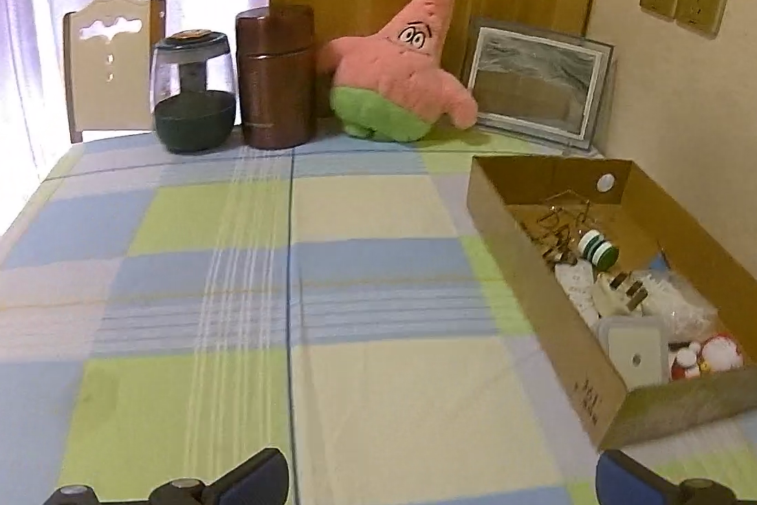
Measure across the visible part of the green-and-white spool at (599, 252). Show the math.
Real size ≈ 4.4 cm
Endpoints: (580, 238), (615, 263)
Size in pixels = sqrt((615 - 580)^2 + (263 - 238)^2) = 43 px
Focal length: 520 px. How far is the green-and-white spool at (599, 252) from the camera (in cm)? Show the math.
Distance = focal length * real size / size in pixels = 520 * 4.4 / 43 = 53.2 cm
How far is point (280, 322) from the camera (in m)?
0.41
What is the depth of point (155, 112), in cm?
58.9
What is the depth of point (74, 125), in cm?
113.5
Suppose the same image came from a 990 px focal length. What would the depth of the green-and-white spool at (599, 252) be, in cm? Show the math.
Distance = focal length * real size / size in pixels = 990 * 4.4 / 43 = 101.3 cm
